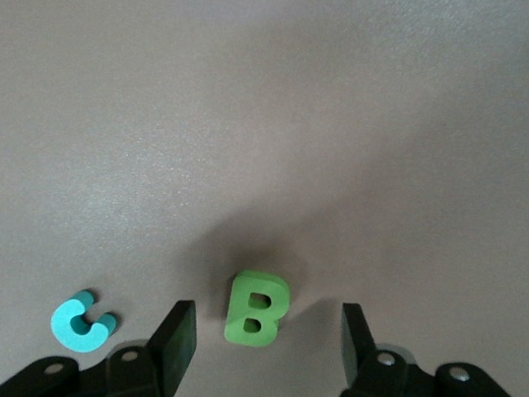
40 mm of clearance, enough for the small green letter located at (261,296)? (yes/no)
yes
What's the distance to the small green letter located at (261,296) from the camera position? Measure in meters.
0.168
